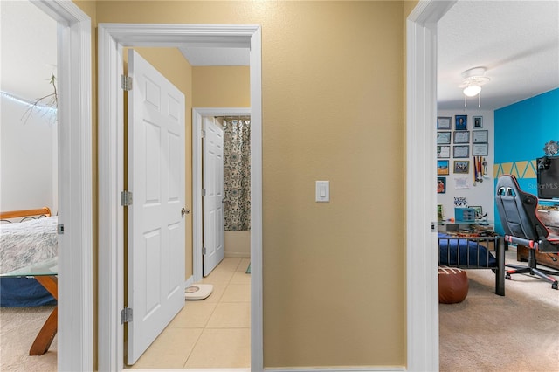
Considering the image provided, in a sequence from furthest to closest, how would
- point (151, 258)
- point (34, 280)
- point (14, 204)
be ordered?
point (14, 204)
point (34, 280)
point (151, 258)

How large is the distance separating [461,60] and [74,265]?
13.6 feet

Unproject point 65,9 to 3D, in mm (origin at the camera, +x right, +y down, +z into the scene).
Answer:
(-1039, -860, 1312)

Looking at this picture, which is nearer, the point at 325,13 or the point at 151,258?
the point at 325,13

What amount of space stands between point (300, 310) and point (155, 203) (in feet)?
4.17

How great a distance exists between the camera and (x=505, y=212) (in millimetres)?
3410

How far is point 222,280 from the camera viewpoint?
3.27m

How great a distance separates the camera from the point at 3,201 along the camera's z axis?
160 inches

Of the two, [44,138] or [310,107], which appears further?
[44,138]

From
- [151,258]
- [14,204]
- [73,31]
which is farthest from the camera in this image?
[14,204]

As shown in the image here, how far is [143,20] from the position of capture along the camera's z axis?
1.54m

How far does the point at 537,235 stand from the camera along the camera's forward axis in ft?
10.2

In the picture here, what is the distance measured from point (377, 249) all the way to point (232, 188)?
128 inches

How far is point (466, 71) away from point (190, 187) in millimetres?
3770

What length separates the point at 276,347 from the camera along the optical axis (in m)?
1.55

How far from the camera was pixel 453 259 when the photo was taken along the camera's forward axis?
281 cm

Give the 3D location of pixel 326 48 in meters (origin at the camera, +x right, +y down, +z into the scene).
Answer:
(0.27, -0.80, 1.57)

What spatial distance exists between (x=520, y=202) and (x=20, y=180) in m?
6.97

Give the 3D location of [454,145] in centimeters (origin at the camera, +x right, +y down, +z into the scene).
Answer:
(334, -78, 515)

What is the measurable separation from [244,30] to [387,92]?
0.89m

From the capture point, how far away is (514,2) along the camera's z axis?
2.13 metres

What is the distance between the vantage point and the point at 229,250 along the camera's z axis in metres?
4.41
